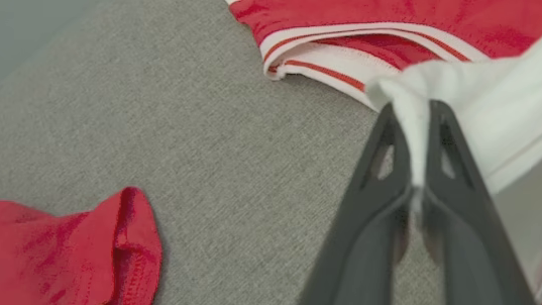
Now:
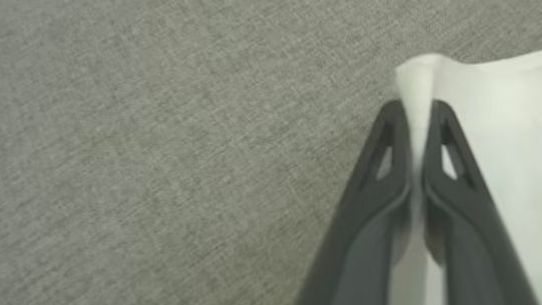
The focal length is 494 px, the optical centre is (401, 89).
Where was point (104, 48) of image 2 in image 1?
out of view
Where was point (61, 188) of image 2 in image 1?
out of view
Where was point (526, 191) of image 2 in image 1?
out of view
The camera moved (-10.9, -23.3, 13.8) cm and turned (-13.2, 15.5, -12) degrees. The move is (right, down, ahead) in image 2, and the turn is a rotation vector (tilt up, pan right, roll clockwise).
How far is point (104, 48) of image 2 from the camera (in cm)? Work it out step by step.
Match in image 1: out of view, so can't triangulate
Estimated depth ≈ 15.1 cm
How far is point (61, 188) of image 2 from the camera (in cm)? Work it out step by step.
Match in image 1: out of view, so can't triangulate
Estimated depth ≈ 13.2 cm
